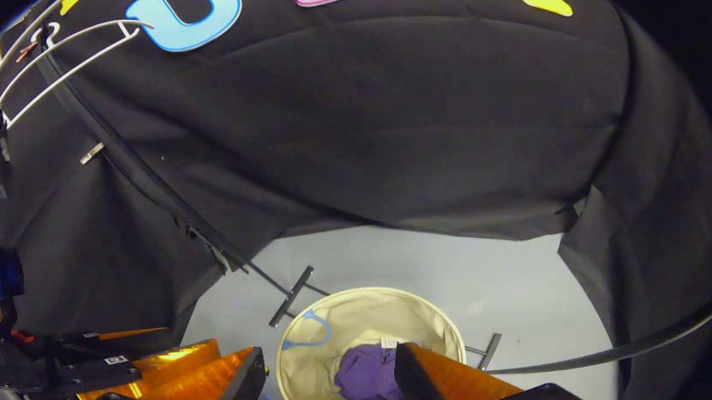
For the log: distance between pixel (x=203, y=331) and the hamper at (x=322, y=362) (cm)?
84.2 cm.
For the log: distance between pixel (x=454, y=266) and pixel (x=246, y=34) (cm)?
86.4 cm.
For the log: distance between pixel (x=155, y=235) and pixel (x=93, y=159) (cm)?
47.6 cm.
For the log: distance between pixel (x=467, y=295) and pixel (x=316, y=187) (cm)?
57.9 cm.
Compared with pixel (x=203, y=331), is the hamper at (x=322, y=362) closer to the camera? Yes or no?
Yes.
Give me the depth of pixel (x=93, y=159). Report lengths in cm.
65.0 cm.
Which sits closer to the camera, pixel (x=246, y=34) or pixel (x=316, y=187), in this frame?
Pixel (x=246, y=34).
